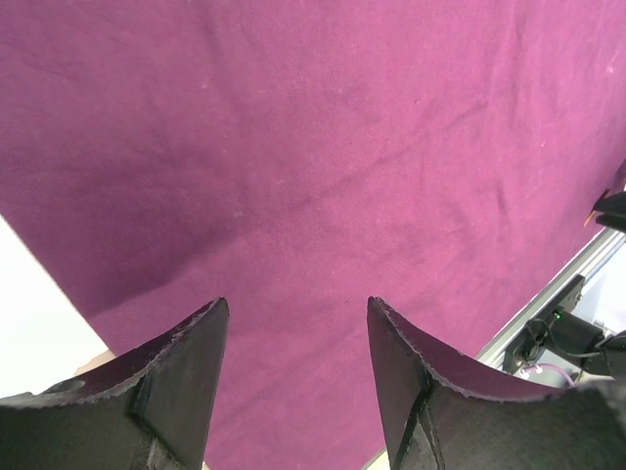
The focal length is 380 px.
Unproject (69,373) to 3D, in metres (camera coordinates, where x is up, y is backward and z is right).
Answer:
(-0.055, -0.154, -0.102)

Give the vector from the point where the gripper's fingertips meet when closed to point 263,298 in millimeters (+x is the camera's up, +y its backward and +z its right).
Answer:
(-7, -51, -21)

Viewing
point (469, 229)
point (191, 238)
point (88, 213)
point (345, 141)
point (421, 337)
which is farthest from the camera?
point (469, 229)

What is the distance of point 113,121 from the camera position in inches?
5.00

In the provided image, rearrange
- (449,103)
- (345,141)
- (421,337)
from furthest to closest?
(449,103), (345,141), (421,337)

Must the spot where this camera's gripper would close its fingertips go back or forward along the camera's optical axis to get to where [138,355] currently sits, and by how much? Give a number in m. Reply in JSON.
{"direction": "back", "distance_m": 0.059}

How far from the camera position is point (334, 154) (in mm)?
190

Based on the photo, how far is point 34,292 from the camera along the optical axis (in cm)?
13.4

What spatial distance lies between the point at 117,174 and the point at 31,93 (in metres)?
0.033

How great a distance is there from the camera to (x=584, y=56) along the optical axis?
312 mm

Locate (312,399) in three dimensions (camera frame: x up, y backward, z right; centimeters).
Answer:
(-11.3, -26.5, -0.5)

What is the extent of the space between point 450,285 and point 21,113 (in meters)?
0.303

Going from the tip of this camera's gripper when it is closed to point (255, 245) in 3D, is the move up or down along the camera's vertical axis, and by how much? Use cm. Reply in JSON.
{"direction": "up", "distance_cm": 2.1}

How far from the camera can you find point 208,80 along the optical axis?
140 mm

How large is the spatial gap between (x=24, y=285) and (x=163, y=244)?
4.8cm

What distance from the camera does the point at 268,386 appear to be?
0.756 feet

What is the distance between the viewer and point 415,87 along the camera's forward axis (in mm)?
206

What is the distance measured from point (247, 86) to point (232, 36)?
0.060 feet

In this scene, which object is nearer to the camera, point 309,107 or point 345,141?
point 309,107

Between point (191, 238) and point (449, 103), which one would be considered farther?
point (449, 103)

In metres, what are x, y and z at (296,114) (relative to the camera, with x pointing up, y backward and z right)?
(0.055, -0.168, -0.010)

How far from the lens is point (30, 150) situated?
0.116 metres

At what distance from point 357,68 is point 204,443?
0.164 meters

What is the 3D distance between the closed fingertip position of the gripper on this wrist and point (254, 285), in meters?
0.051

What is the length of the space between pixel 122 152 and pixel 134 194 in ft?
0.052

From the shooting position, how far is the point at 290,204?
18.6cm

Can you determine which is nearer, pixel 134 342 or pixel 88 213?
pixel 88 213
